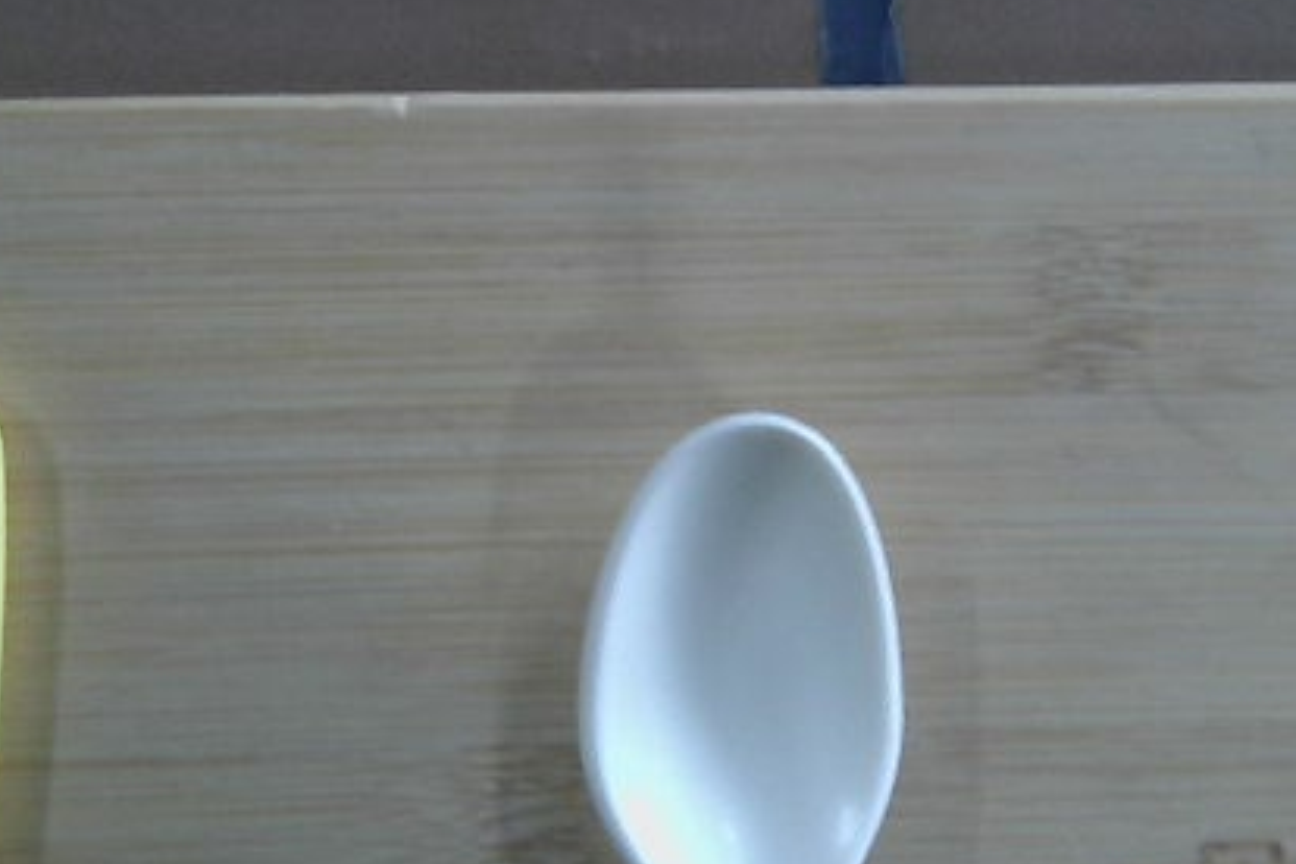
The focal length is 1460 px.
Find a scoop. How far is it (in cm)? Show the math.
Position in the image: (740, 724)
Endpoints: (583, 757), (896, 757)
Size in pixels = 896 - 583 = 313 px
Real size ~ 3.3 cm
Depth = focal length * real size / size in pixels = 1460 * 3.3 / 313 = 15.4 cm
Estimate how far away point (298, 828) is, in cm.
16.1
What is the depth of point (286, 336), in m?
0.161
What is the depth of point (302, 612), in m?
0.161
